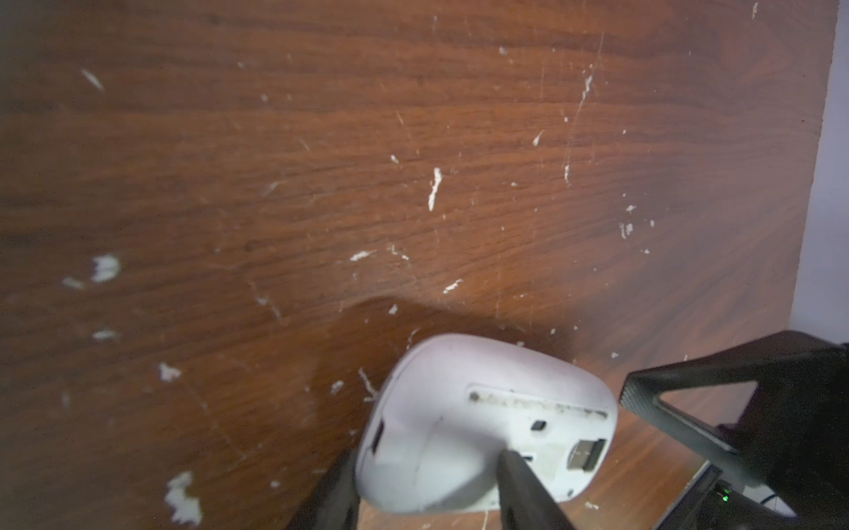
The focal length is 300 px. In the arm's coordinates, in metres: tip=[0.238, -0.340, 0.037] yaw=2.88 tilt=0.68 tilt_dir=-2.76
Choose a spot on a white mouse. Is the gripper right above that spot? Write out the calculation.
White mouse: pixel (476, 396)
Going straight down, the gripper lands at: (424, 448)
Error right in the image ≈ 0.011 m
Error up in the image ≈ 0.017 m
Image right, in the arm's axes = (cos(yaw), sin(yaw)) = (cos(2.88), sin(2.88)) = (-0.966, 0.259)
Image up, in the arm's axes = (-sin(yaw), cos(yaw)) = (-0.259, -0.966)
Move = error right × image right + error up × image up = 0.011 × (-0.966, 0.259) + 0.017 × (-0.259, -0.966) = (-0.015, -0.014) m
New position = tip + move = (0.238, -0.340) + (-0.015, -0.014) = (0.223, -0.354) m
Length of the move = √((-0.015)² + (-0.014)²) = 0.021 m
Lined up (within 0.02 m)? 0.021 ≥ 0.02, so no
